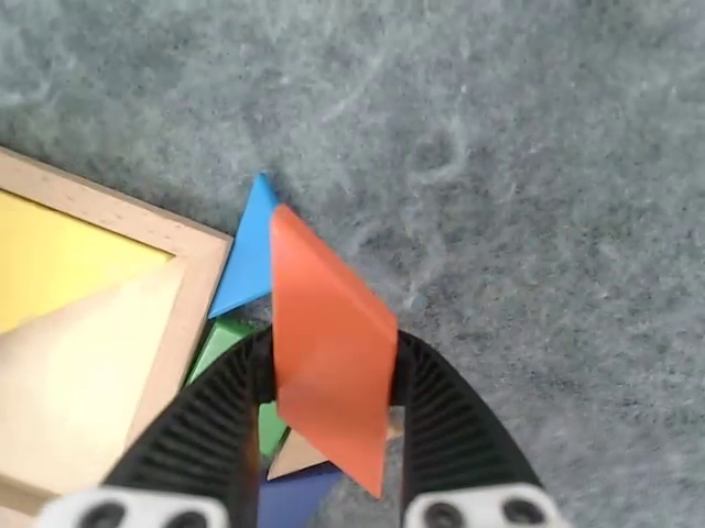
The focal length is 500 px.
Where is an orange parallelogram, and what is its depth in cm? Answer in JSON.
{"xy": [325, 297], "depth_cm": 10.6}
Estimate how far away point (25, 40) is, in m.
0.143
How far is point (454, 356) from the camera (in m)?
0.168
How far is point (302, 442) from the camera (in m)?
0.165
